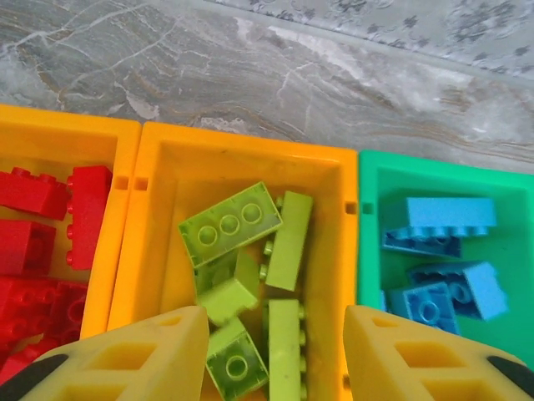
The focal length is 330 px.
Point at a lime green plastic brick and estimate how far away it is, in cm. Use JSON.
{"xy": [247, 216], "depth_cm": 21.2}
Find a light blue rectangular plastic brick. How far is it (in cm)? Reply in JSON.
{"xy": [414, 217], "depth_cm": 20.7}
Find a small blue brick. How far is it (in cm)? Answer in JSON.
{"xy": [479, 298], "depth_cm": 19.3}
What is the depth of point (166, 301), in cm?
22.3
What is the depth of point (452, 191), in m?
0.208
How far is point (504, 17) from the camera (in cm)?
27.8
